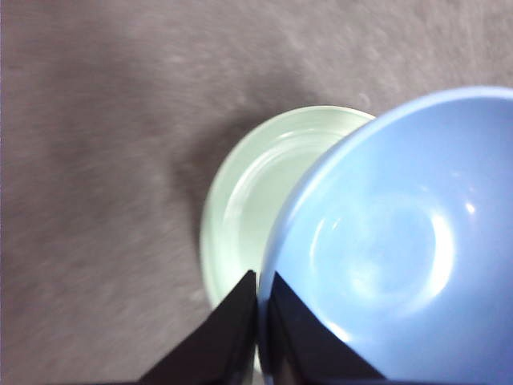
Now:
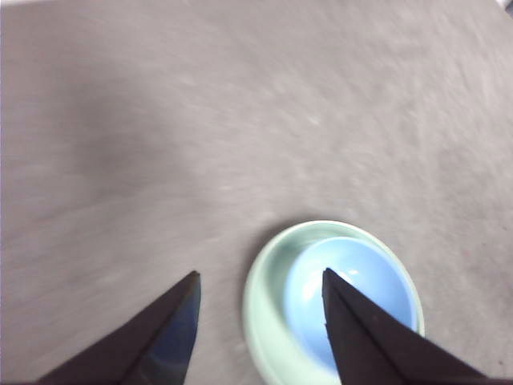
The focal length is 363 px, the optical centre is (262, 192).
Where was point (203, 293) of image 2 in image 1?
[140, 220]
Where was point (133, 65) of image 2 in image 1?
out of view
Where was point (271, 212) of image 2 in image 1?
[244, 97]
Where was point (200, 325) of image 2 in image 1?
[136, 265]
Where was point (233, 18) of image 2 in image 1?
out of view
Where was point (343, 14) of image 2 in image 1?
out of view
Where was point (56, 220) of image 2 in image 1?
out of view
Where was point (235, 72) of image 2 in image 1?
out of view
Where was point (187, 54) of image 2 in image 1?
out of view
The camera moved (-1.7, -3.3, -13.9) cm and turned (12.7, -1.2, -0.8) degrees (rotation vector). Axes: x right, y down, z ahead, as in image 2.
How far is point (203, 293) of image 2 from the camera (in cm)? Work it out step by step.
In image 1: (140, 220)
Lens distortion: small
With the camera's turn undone = (140, 220) rotated by (-12.7, 1.2, 0.8) degrees = (142, 301)
Shift in x = 142 - 203 = -61 px
Pixels from centre = 142 - 262 = -120 px
Depth = (focal length * move right - pixels from centre * move ahead) / shift = (363 * (-1.7) - (-120) * (-13.9)) / (-61) = (-617.1 - 1668) / (-61) = -2285.1 / (-61) = 37.5 cm
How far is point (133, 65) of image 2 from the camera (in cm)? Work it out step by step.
In image 1: out of view, so can't triangulate
Estimated depth ~ 46.4 cm
